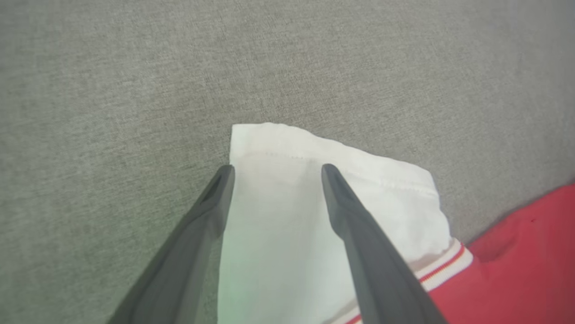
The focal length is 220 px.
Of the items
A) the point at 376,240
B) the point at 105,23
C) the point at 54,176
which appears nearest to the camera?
the point at 376,240

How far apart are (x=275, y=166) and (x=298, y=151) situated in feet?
0.057

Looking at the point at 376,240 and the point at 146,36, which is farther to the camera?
the point at 146,36

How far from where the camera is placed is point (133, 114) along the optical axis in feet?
0.391

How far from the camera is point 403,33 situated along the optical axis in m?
0.184

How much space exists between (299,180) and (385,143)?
6.9 cm

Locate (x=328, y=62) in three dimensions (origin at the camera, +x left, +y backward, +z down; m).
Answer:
(-0.030, -0.157, -0.065)

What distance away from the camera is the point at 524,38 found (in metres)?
0.243

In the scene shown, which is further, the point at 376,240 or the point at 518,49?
the point at 518,49

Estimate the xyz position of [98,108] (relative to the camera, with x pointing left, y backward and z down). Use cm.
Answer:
(10.1, -11.6, -2.4)

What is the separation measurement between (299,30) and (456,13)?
179 mm

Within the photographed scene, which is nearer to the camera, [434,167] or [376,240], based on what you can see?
[376,240]

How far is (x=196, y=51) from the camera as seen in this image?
0.136 m

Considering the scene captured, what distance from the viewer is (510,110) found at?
0.203 m

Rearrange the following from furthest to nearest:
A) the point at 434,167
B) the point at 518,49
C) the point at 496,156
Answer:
the point at 518,49 > the point at 496,156 > the point at 434,167

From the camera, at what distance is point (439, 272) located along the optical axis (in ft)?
0.426

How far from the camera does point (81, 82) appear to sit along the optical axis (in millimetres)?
116

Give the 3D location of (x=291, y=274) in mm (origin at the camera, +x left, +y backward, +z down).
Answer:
(-3, -123, 68)

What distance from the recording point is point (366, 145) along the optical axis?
0.150 meters

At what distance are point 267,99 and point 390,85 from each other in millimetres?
97

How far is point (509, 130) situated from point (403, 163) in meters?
0.137

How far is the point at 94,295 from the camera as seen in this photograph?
0.099 m

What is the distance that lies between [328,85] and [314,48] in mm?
30
